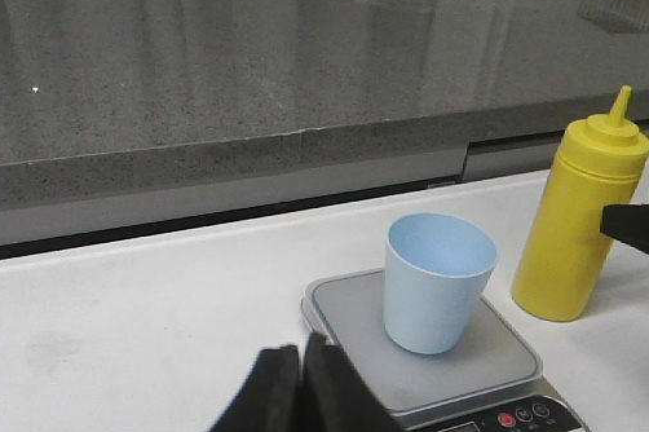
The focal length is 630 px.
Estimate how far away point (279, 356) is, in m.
0.118
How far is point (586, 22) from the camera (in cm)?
99.5
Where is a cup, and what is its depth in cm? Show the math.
Location: (441, 258)
Edges: (436, 353), (443, 214)
Apparent span = sqrt((443 - 436)**2 + (353 - 214)**2) = 139 px
Real span ~ 9.8 cm
Depth = focal length * real span / apparent span = 630 * 9.8 / 139 = 44.4 cm
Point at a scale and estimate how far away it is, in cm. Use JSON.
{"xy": [477, 402], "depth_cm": 44.0}
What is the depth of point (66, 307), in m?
0.530
